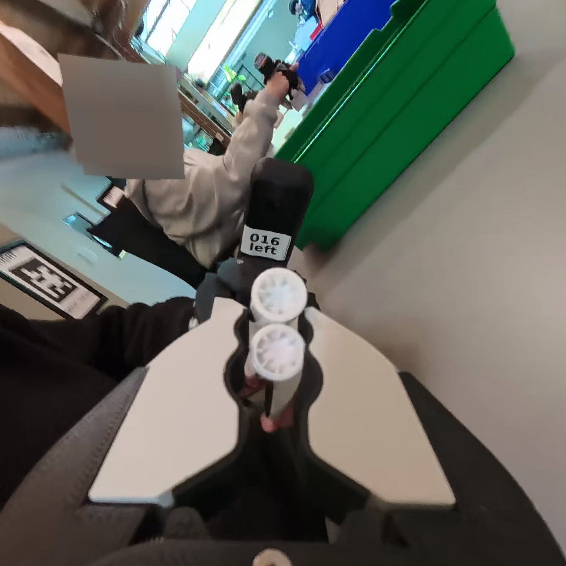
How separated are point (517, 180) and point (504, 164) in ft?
0.096

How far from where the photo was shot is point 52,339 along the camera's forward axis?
1.267 ft

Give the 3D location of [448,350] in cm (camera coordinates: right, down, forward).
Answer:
(10.0, 4.2, 20.9)

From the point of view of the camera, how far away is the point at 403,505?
5.9 centimetres

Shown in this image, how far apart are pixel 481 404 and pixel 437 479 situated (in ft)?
0.426

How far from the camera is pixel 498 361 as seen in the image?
0.589 ft

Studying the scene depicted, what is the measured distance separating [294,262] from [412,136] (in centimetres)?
21.2

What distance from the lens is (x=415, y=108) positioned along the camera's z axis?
0.392 metres

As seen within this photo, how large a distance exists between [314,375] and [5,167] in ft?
19.118

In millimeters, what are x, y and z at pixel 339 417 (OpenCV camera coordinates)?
(13, 32, 78)

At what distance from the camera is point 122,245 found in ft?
4.159

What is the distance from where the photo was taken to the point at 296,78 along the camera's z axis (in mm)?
1143

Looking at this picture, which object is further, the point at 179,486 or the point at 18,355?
the point at 18,355

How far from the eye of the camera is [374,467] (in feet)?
0.216

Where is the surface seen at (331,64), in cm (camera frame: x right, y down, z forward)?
(10.0, -44.3, 80.2)

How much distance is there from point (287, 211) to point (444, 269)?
0.399ft

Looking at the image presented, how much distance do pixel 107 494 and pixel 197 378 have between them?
34 mm

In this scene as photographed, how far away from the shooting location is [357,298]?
1.076 feet

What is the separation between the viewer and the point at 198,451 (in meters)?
0.068
